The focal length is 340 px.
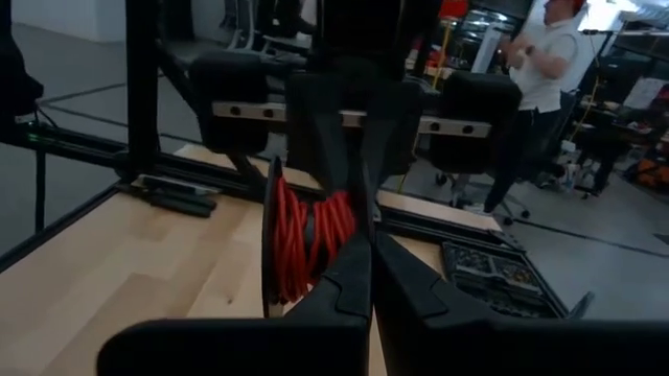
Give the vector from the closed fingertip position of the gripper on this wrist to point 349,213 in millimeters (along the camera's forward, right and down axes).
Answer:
(18, -6, -10)

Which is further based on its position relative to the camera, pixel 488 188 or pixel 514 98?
pixel 488 188

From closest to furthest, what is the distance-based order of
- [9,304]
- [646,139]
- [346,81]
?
[346,81] → [9,304] → [646,139]

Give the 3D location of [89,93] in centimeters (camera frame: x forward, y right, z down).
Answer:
(308.5, -228.3, -88.6)

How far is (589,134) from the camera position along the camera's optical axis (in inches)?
148.66

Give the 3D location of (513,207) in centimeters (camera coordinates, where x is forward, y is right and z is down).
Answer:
(332.0, 172.8, 17.2)

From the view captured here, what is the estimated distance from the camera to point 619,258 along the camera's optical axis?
2829mm

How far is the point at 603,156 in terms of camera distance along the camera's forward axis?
12.738ft

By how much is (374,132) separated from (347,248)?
0.309 ft

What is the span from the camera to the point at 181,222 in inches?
20.35

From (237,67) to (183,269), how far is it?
0.33 metres

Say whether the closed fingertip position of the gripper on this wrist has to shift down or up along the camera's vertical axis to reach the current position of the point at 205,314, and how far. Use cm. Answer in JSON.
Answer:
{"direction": "down", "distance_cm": 12.2}

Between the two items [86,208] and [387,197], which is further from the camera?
[387,197]

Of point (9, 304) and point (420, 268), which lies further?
point (9, 304)

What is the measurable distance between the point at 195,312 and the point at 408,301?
14.88 inches

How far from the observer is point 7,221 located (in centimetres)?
153.0

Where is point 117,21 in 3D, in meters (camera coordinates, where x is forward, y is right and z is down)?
(4.445, -2.917, -2.232)

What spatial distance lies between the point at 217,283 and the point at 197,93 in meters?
0.30

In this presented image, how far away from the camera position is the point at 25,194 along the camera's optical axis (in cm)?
171.4

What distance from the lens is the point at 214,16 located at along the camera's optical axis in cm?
460.5

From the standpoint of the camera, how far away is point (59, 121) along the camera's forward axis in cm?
250.0

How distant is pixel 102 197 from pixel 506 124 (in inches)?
22.48

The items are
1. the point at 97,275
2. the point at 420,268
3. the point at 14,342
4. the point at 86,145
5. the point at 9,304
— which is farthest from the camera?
the point at 86,145

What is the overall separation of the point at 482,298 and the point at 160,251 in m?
0.47

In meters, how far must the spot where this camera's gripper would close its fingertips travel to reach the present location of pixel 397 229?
0.55

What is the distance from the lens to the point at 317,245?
11.8cm

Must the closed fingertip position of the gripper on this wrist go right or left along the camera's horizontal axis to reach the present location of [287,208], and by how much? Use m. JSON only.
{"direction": "left", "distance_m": 0.029}
